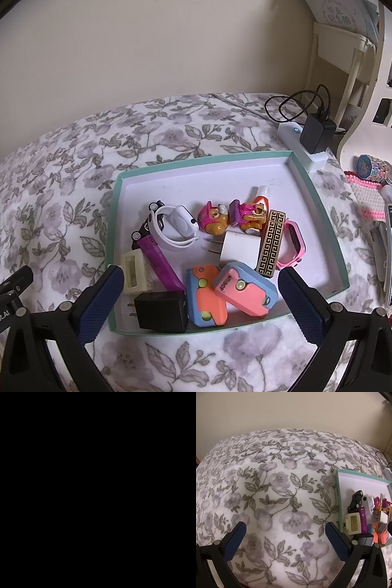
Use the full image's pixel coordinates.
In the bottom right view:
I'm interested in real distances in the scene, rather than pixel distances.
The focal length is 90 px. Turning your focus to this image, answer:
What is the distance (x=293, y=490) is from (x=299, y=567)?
203 millimetres

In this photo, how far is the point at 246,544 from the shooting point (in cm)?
18.6

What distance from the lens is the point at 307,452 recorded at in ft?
1.097

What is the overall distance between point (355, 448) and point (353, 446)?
1.9 centimetres

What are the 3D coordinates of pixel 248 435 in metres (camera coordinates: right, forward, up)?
(-0.284, 0.483, 0.364)

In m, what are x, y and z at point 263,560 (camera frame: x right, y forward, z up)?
(-0.068, 0.167, -0.166)

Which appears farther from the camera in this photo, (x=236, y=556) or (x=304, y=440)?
(x=304, y=440)

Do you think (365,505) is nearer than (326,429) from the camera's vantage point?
Yes

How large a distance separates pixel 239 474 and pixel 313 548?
0.337 meters

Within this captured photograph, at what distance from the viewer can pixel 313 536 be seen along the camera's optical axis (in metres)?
0.198

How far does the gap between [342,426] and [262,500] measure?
1.863 feet

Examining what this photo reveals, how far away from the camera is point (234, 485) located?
0.919 feet

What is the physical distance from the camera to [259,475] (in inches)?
11.59

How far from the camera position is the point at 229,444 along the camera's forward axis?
460mm

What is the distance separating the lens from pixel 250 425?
0.477 metres

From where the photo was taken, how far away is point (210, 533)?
19.1 cm

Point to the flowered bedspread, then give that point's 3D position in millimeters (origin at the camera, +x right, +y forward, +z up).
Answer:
(270,490), at (-67, 264, -1)

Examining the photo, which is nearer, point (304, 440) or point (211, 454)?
point (304, 440)

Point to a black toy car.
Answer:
(356,500)

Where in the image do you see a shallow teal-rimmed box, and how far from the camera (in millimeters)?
[338,501], 226 millimeters
